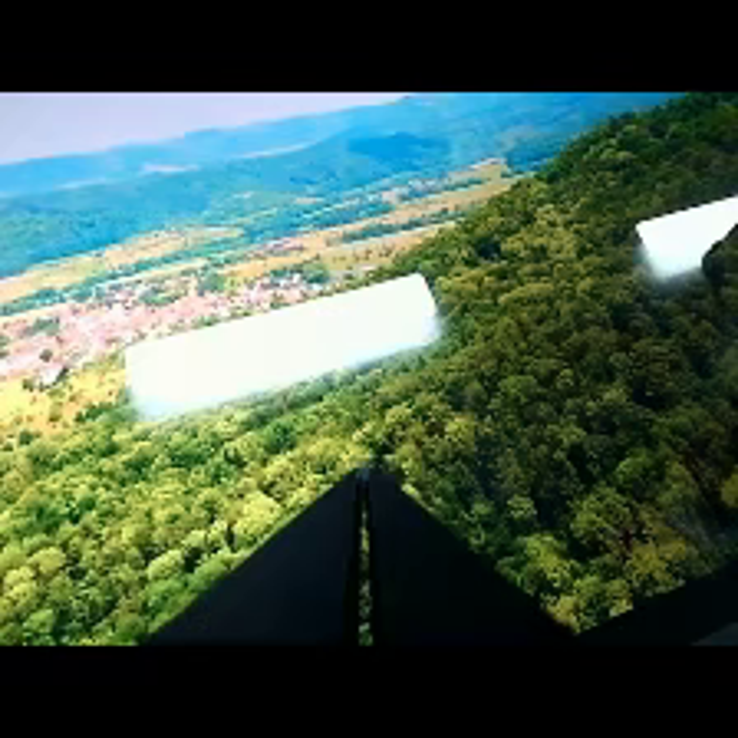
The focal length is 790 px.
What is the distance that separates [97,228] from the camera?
46.7cm

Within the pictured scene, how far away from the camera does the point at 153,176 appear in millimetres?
487

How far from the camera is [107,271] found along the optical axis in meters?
0.46

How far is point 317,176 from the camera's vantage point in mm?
508

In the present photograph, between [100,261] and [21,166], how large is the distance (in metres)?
0.08

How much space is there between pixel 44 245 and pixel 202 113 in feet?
0.44

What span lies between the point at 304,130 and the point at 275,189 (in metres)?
0.05

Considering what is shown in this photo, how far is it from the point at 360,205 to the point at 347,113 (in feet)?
0.24

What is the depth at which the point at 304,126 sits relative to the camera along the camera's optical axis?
0.52 m

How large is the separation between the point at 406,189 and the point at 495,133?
8.5 centimetres

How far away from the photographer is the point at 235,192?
49.3 centimetres

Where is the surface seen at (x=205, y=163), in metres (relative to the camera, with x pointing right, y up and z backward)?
(-0.087, 0.137, -0.497)

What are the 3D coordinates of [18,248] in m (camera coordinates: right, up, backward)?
(-0.187, 0.076, -0.454)

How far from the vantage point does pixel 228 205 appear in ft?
1.60

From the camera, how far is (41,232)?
1.511 feet

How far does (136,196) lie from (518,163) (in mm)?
253

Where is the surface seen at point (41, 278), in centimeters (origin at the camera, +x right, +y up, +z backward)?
(-17.3, 5.9, -45.0)

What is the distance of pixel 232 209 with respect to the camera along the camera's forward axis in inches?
19.20
